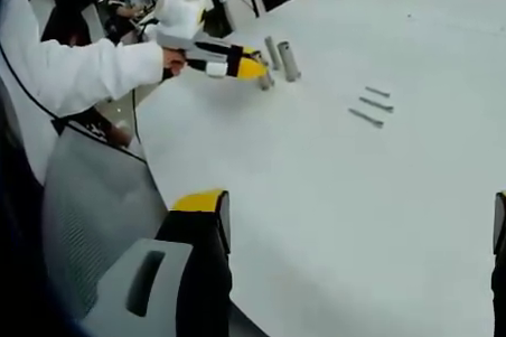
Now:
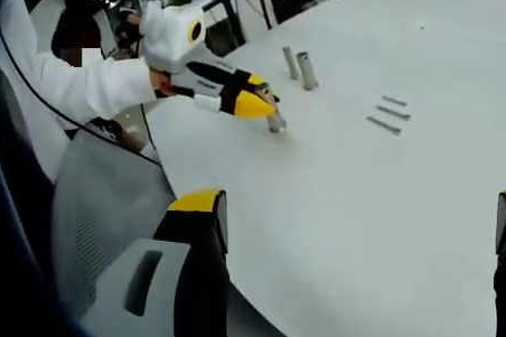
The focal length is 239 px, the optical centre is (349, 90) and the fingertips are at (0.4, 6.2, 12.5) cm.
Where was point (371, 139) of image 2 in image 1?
[356, 132]
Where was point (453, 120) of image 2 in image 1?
[441, 112]
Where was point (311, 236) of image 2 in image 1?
[296, 233]
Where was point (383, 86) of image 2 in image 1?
[369, 76]
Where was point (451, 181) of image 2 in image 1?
[438, 177]
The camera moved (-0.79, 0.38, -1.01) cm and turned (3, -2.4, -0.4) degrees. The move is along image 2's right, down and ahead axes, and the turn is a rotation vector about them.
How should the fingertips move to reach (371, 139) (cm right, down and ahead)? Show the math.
Match in image 1: (356, 132)
Lens distortion: small
With the camera's turn undone = (356, 132) rotated by (-3, 2.4, 0.4) degrees = (366, 145)
Shift in y = 145 − 139 = 6 px, too small to triangulate
Depth by eye ≈ 28.6 cm
Right of the camera = (x − centre x) × depth / focal length = (371 − 349) × 28.6 / 239 = 2.6 cm
Down from the camera = (y − centre y) × depth / focal length = (139 − 90) × 28.6 / 239 = 5.9 cm
Offset = (right, down, depth) − fingertips = (2.6, 5.9, 28.6) − (0.4, 6.2, 12.5) = (2.2, -0.3, 16.1) cm
Between the fingers? no
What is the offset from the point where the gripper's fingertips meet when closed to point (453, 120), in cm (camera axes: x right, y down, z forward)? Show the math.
Match in image 1: (441, 112)
Lens distortion: small
With the camera's turn undone = (441, 112) rotated by (-3, 2.4, 0.4) degrees = (453, 126)
Shift in y = 126 − 120 = 6 px, too small to triangulate
Depth by eye ≈ 28.4 cm
Right of the camera ≈ 13.3 cm
Down from the camera ≈ 3.8 cm
Offset = (right, down, depth) − fingertips = (13.3, 3.8, 28.4) − (0.4, 6.2, 12.5) = (12.9, -2.4, 15.9) cm
Between the fingers? no
